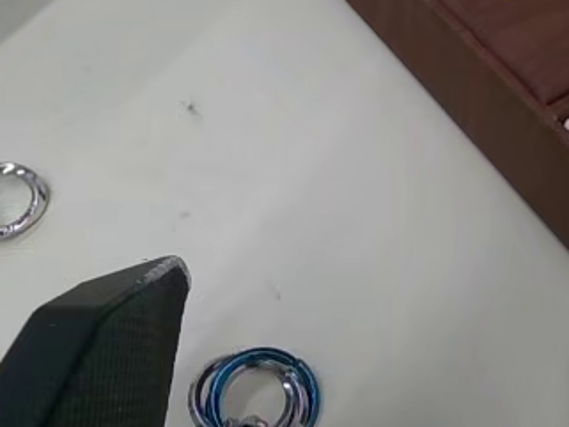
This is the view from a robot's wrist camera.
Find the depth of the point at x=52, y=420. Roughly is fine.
approx. 6 centimetres
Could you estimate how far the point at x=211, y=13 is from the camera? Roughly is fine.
approx. 20 centimetres
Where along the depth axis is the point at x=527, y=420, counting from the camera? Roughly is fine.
approx. 13 centimetres
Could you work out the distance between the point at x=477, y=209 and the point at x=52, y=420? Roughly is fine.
approx. 11 centimetres
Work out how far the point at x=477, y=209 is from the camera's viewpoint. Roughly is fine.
approx. 15 centimetres
